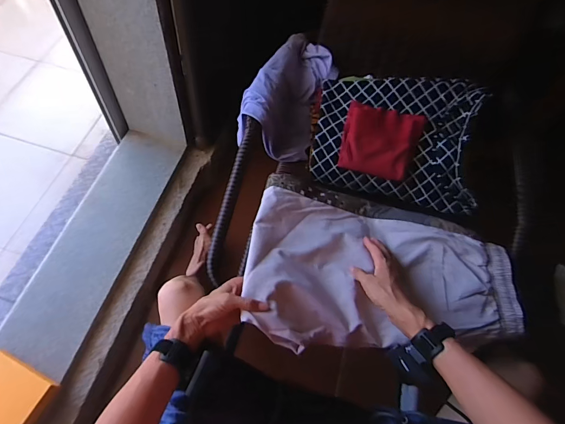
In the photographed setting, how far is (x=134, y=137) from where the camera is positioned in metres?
1.15

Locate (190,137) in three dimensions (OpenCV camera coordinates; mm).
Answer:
(-291, -227, 1125)

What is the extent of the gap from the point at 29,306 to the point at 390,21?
121.4cm

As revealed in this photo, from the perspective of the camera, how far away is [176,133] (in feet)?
3.64

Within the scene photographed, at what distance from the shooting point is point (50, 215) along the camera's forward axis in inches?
41.45

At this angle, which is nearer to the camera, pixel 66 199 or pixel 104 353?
pixel 104 353

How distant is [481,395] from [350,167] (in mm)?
457

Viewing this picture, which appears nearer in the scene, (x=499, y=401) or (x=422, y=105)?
(x=499, y=401)

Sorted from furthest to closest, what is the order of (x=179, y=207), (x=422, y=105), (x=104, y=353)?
(x=179, y=207), (x=104, y=353), (x=422, y=105)

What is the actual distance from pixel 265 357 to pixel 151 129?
0.78 m

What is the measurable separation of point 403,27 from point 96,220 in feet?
3.21

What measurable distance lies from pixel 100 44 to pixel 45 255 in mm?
598

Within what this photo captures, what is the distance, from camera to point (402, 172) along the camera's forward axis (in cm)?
72.0

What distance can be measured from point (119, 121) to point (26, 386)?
0.79 meters

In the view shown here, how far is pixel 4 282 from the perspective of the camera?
37.59 inches

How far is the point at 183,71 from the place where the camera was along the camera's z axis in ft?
3.13

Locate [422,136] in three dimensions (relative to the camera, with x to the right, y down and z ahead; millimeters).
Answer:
(280, -149, 758)

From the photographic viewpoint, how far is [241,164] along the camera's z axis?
27.88 inches

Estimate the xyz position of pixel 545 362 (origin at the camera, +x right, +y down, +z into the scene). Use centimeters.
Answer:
(84.3, 49.0, 116.6)

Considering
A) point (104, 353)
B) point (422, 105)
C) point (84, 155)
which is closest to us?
point (422, 105)

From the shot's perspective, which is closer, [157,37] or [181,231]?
[157,37]

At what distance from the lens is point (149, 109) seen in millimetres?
1066

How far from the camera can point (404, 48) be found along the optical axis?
3.264 ft
